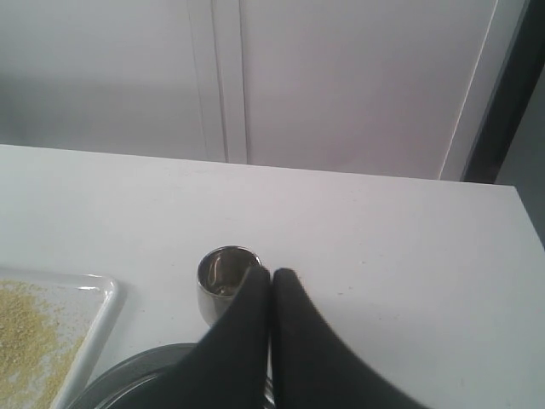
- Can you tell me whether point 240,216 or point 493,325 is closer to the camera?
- Point 493,325.
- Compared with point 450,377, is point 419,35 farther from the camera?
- Yep.
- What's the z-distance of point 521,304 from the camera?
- 19.7 inches.
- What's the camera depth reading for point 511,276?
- 21.0 inches.
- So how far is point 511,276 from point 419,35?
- 24.0 inches.
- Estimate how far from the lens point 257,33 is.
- 39.6 inches.
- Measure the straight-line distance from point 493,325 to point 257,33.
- 31.2 inches.
